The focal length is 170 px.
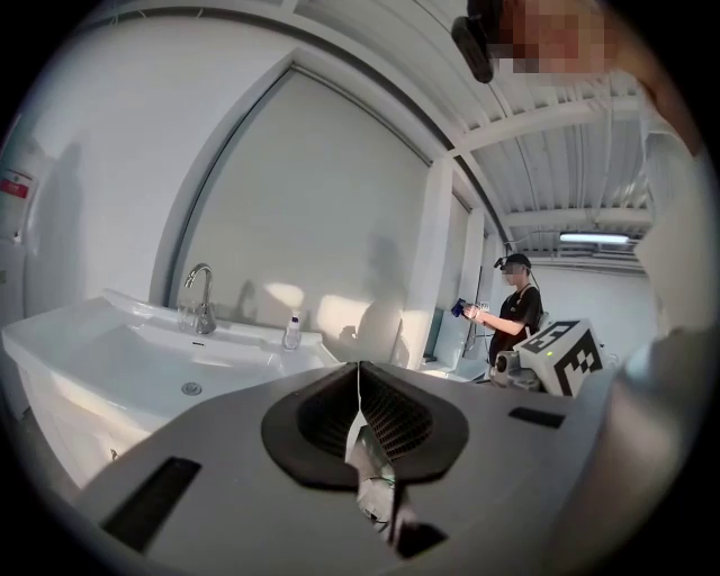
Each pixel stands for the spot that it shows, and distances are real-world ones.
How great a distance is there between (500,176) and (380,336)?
2.282 m

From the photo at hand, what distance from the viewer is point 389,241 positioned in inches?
46.72

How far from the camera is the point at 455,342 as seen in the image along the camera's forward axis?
1.802m

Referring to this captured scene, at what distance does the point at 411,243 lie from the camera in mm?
1321

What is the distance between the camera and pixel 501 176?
1440mm

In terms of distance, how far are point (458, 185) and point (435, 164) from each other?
0.432 metres

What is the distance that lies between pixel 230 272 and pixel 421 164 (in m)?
1.760

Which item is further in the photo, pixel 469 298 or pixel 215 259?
pixel 469 298

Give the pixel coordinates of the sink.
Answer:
(146, 366)

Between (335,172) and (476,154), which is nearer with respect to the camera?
(335,172)

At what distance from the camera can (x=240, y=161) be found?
61.6 cm

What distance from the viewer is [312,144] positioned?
802 millimetres

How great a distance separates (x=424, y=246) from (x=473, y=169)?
1139 millimetres

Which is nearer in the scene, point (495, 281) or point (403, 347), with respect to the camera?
point (403, 347)

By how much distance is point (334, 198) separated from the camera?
92.2 cm

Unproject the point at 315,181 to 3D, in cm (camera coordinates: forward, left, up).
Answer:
(84.7, 23.7, 58.1)

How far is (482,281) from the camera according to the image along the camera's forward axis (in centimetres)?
226.0

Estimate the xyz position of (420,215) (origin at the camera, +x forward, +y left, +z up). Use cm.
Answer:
(137.4, -54.5, 61.5)
